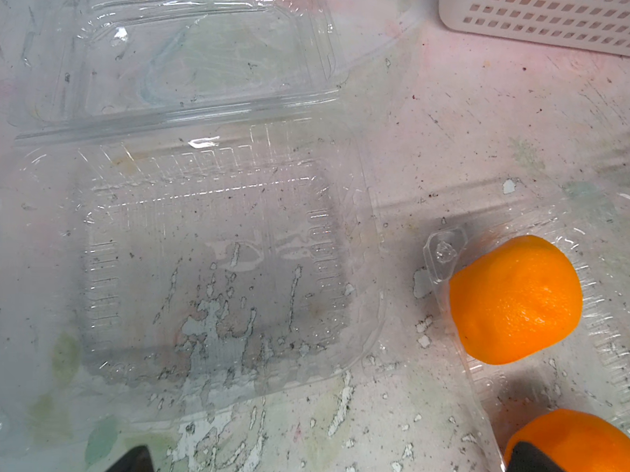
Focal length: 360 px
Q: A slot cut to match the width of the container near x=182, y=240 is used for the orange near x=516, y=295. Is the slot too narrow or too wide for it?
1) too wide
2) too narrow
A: 1) too wide
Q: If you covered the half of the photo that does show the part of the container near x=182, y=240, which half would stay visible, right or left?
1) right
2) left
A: 1) right
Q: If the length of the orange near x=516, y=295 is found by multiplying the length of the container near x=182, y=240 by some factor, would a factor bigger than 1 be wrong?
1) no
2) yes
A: 2) yes
